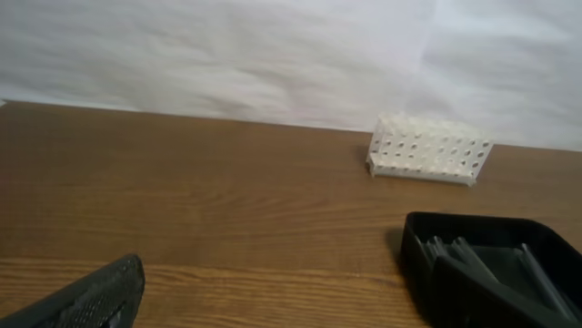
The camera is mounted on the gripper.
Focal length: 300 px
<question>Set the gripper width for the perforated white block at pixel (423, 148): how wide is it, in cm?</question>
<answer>~9.7 cm.</answer>
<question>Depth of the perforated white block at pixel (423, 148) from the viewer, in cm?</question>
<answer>~46.6 cm.</answer>
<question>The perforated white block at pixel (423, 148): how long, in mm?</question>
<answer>~190 mm.</answer>
